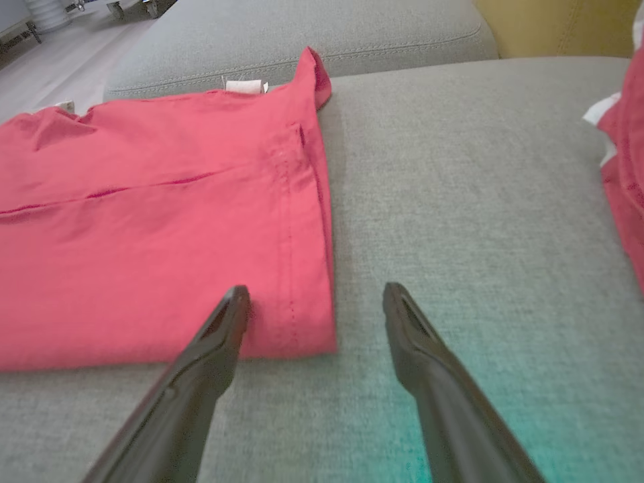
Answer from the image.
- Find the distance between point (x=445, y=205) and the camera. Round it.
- Approximately 15 cm.
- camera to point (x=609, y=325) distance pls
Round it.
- Somewhere near 11 cm.
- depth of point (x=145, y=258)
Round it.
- Its depth is about 13 cm.
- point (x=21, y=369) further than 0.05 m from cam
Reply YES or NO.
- YES.
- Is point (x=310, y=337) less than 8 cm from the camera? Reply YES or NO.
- NO.
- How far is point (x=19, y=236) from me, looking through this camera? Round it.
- Point (x=19, y=236) sits about 15 cm away.
